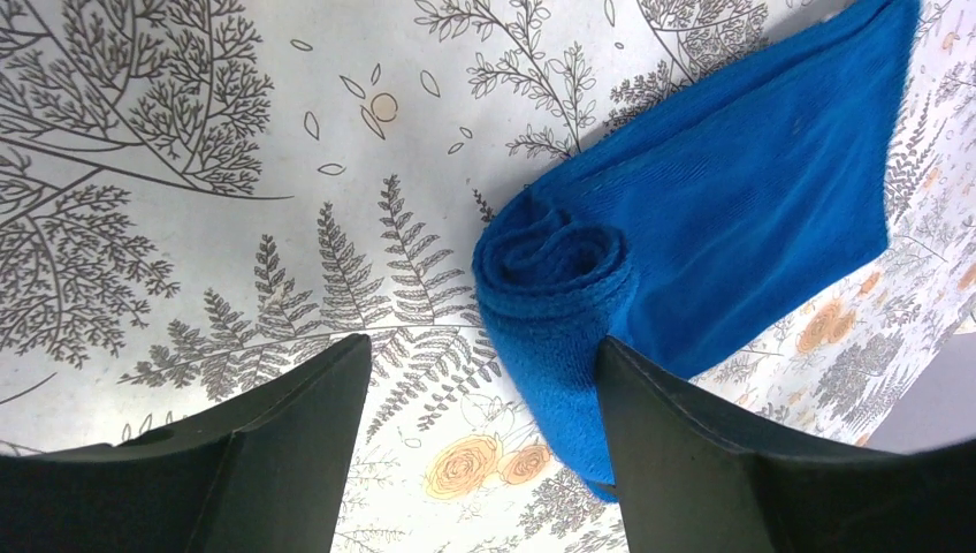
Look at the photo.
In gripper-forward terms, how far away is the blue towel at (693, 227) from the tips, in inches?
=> The blue towel at (693, 227) is 2.8 in ahead.
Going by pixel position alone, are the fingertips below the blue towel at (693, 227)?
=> Yes.
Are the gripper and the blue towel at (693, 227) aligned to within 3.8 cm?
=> no
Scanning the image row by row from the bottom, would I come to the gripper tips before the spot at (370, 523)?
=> No.
